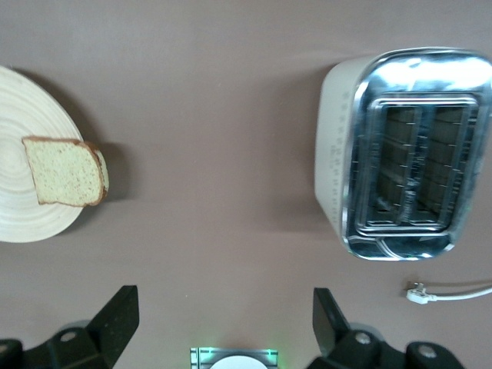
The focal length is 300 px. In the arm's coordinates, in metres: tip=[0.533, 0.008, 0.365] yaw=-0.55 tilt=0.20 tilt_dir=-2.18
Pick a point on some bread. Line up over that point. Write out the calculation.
Bread: at (69, 169)
Spot straight below the gripper: (241, 154)
Gap right in the image ≈ -0.275 m
Gap up in the image ≈ -0.011 m
Image right, in the arm's axes = (cos(yaw), sin(yaw)) = (cos(-0.55), sin(-0.55)) = (0.853, -0.523)
Image up, in the arm's axes = (-sin(yaw), cos(yaw)) = (0.523, 0.853)
Move = gap right × image right + gap up × image up = -0.275 × (0.853, -0.523) + (-0.011) × (0.523, 0.853) = (-0.240, 0.134) m
Goal = tip + move = (0.533, 0.008) + (-0.240, 0.134) = (0.293, 0.142) m
Length of the move = √((-0.240)² + 0.134²) = 0.275 m
Already lined up (within 0.02 m)? 0.275 ≥ 0.02, so no
